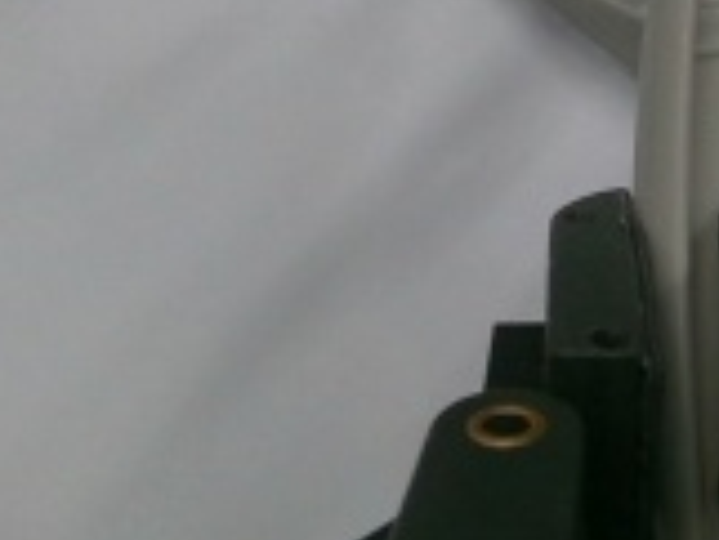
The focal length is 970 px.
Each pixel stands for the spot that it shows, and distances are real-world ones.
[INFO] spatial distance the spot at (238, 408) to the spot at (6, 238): 7.6 cm
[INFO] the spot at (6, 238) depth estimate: 25.5 cm
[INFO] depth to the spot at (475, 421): 7.0 cm
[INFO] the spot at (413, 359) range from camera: 21.5 cm
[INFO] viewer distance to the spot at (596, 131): 22.7 cm
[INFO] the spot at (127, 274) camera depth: 24.2 cm
